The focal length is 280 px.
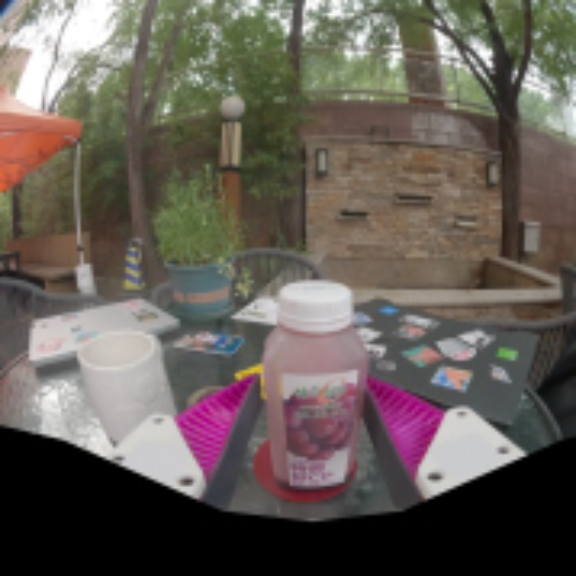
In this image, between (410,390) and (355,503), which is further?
(410,390)

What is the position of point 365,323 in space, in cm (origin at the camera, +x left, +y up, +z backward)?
(-13.1, -6.2, -46.9)

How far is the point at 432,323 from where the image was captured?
440 millimetres

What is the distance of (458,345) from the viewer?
1.162 feet

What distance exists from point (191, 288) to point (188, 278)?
0.021 meters

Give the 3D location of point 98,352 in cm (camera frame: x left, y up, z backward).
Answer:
(19.4, -6.9, -23.0)

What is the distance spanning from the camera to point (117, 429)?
196mm

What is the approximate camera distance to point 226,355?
41.8 cm

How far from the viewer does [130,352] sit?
0.834ft

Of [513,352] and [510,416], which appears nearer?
[510,416]

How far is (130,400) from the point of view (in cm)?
19.8

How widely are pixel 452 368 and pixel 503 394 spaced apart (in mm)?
85

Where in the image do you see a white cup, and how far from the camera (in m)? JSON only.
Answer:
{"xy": [123, 381], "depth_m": 0.194}

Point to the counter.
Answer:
(242, 461)

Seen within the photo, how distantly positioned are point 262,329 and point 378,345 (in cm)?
21.6

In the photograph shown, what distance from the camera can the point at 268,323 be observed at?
54.3 cm

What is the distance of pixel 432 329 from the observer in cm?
41.6

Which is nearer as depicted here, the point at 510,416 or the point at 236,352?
the point at 510,416

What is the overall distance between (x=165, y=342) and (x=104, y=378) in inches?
10.62
